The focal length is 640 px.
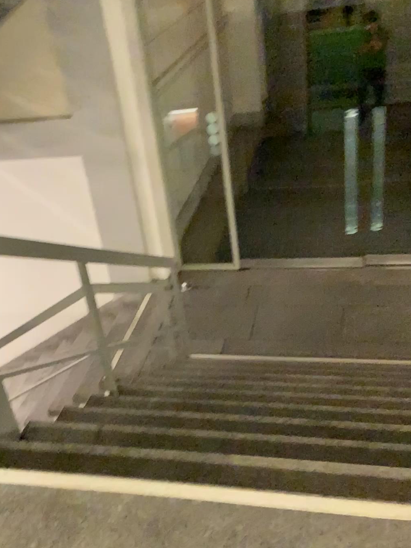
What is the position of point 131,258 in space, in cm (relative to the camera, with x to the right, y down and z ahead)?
(-44, -9, 379)

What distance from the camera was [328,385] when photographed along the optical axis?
12.4 feet

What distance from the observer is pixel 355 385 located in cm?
375

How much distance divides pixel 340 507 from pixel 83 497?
744 millimetres

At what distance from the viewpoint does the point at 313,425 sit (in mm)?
2791

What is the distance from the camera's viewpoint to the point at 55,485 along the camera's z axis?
6.31ft

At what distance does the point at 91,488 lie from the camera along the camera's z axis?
6.19 ft

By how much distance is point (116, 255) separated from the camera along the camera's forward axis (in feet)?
11.6

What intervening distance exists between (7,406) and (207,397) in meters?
1.18

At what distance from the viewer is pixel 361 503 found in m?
1.84

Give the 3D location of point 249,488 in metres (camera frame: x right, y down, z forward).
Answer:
(0.13, 0.66, 1.96)

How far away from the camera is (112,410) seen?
3060 mm

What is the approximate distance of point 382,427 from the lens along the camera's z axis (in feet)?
8.90

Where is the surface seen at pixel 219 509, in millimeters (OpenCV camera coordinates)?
(39, 667, 1809)
